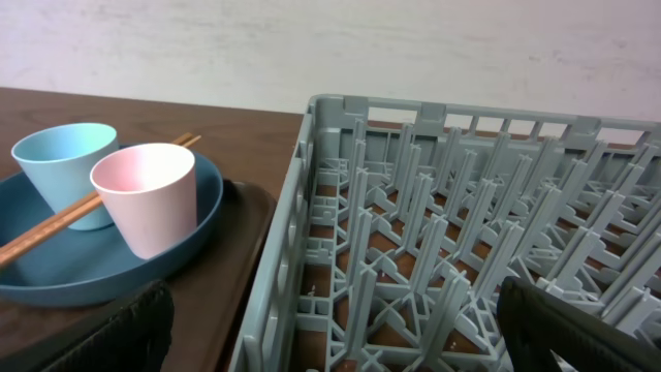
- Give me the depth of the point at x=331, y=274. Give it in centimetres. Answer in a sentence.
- In camera coordinates, the point at x=331, y=274 has a depth of 29.8 cm.
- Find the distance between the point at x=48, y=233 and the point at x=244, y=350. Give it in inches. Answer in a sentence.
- The direct distance between the point at x=48, y=233 and the point at x=244, y=350 works out to 7.9 in.
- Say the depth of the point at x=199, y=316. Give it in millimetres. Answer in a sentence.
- In camera coordinates, the point at x=199, y=316 has a depth of 256 mm.
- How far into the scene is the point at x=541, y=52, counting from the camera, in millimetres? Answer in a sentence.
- From the viewpoint of this photo, the point at x=541, y=52 is 519 mm away.
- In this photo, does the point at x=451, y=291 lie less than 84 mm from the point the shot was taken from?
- No.
